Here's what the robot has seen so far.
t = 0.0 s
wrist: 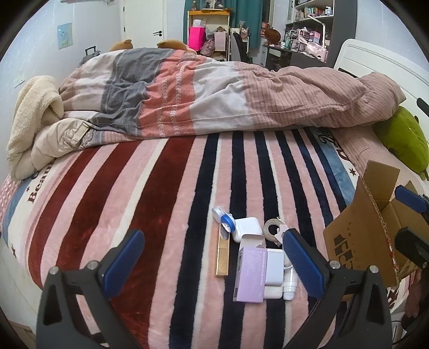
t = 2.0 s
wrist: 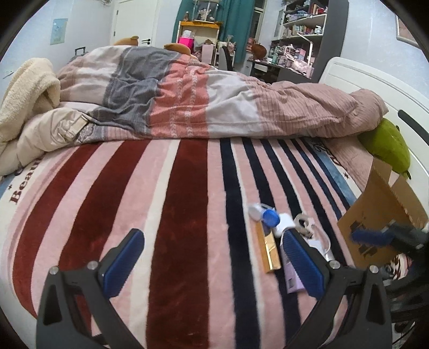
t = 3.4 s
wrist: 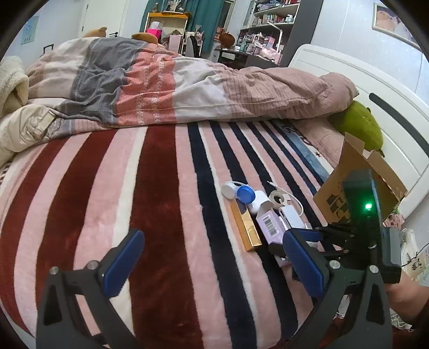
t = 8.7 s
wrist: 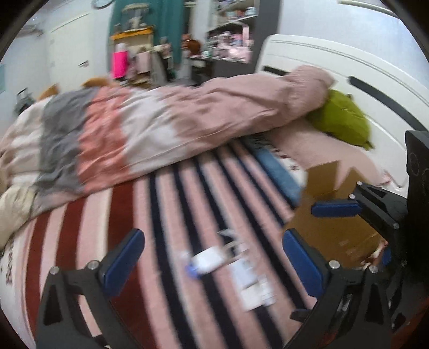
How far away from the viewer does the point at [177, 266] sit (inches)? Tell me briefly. 11 inches, roughly.
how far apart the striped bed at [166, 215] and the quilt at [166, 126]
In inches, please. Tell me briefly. Around 10 inches.
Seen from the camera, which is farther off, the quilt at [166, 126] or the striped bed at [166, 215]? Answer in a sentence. The quilt is farther.
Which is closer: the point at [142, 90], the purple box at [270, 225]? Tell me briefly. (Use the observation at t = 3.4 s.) Should be the purple box at [270, 225].
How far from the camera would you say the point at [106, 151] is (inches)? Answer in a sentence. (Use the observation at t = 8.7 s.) It's roughly 14 inches from the lens.
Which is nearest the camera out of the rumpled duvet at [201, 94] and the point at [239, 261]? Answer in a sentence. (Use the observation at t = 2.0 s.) The point at [239, 261] is the nearer one.
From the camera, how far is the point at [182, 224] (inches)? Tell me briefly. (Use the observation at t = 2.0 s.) Roughly 9 inches from the viewpoint.
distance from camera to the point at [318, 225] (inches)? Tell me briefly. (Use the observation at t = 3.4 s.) Approximately 11 inches.
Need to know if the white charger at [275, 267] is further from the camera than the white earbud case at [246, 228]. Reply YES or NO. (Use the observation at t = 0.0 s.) NO
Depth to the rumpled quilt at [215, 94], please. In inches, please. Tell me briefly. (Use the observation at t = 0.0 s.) Approximately 16 inches.
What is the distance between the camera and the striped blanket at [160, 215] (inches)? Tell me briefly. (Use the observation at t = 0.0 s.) Roughly 11 inches from the viewpoint.
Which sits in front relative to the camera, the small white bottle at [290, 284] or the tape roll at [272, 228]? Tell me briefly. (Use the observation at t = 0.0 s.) The small white bottle, by the look of it.
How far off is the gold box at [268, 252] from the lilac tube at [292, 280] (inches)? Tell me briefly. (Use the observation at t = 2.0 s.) About 2 inches apart.
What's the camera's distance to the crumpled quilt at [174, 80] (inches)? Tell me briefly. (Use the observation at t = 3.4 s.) Looks like 15 inches.
